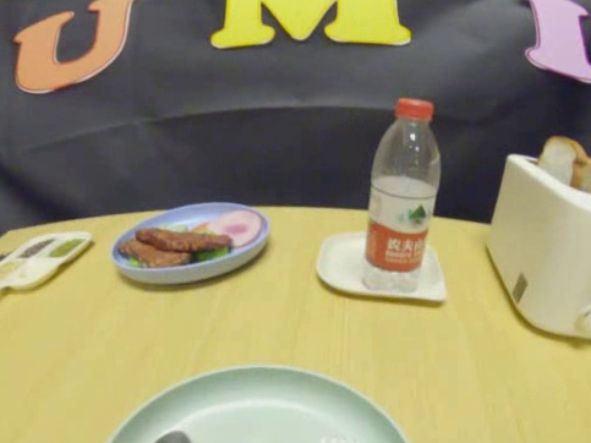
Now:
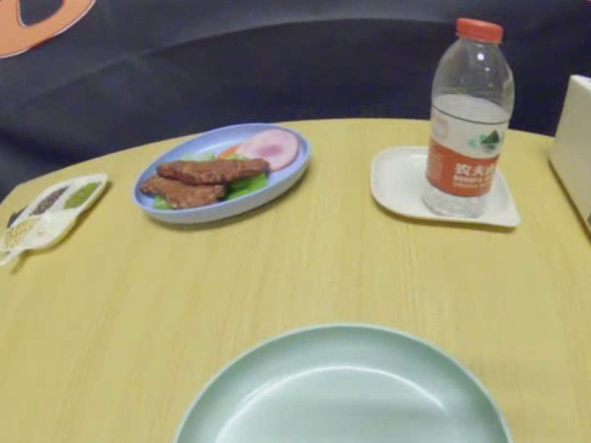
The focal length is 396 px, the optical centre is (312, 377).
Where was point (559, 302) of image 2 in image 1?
[480, 363]
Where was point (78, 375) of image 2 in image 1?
[30, 397]
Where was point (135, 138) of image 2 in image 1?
[121, 206]
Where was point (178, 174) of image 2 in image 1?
[152, 239]
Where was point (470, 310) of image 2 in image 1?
[391, 368]
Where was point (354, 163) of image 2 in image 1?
[306, 245]
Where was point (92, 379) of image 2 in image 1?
[41, 402]
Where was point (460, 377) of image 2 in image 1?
[372, 417]
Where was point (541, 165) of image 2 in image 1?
[477, 250]
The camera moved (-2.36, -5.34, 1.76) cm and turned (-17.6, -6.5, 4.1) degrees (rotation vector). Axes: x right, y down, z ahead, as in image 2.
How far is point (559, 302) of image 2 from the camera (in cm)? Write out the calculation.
In image 1: (480, 363)
Lens distortion: too large to triangulate
Depth by eye ≈ 27.8 cm
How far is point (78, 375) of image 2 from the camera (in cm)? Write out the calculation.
In image 1: (30, 397)
Lens distortion: too large to triangulate
Depth by eye ≈ 29.8 cm
